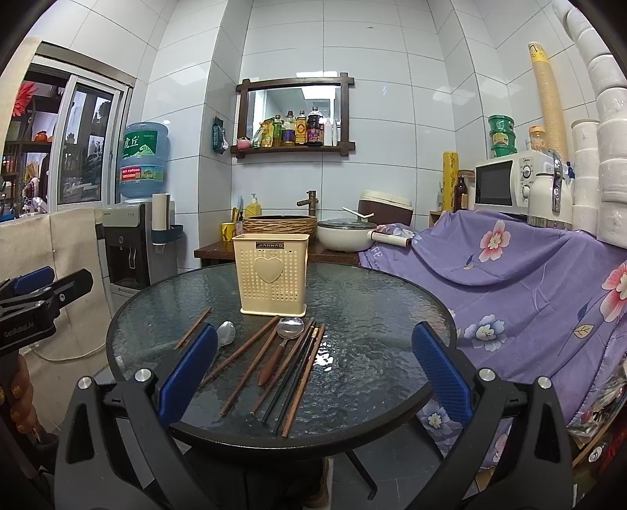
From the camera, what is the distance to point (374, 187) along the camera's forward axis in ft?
4.650

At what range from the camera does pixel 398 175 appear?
138.6cm

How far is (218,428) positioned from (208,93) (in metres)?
1.433

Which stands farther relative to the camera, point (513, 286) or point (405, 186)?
point (405, 186)

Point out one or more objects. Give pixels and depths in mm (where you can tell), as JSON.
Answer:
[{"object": "microwave", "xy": [506, 183], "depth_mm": 724}, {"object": "wooden-handled spoon", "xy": [283, 345], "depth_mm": 357}, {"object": "steel spoon", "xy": [224, 337], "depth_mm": 357}, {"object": "round glass table", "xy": [372, 314]}, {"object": "cream perforated utensil holder", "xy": [271, 280], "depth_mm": 455}, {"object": "purple floral cloth", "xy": [510, 283], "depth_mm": 540}]

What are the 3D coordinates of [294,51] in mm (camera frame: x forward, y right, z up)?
(1260, -132, 1429)

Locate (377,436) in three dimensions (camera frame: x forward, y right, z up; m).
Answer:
(0.201, 0.071, -0.199)

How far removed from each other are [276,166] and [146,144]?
0.817 meters

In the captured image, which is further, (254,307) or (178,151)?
(178,151)

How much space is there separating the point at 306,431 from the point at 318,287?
459 mm

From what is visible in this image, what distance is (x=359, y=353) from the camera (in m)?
0.347

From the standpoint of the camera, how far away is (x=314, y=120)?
1266mm

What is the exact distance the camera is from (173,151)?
107.9 cm

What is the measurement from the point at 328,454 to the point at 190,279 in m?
0.638

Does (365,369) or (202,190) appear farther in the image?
(202,190)

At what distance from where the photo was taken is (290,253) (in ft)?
1.444

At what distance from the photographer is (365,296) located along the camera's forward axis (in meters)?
0.583

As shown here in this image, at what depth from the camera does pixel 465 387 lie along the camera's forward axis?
0.063m
